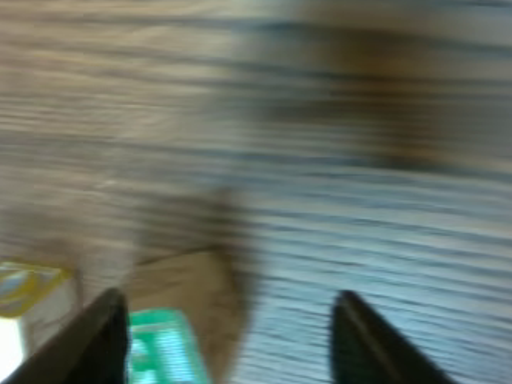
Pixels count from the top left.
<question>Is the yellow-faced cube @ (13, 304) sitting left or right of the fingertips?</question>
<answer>I'd say left.</answer>
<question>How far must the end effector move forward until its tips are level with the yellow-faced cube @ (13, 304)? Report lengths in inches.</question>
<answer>I'd say 1.4 inches.</answer>
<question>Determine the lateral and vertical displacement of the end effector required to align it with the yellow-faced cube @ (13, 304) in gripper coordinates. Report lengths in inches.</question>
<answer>The gripper should go 2.4 inches to the left and 1.2 inches down.</answer>
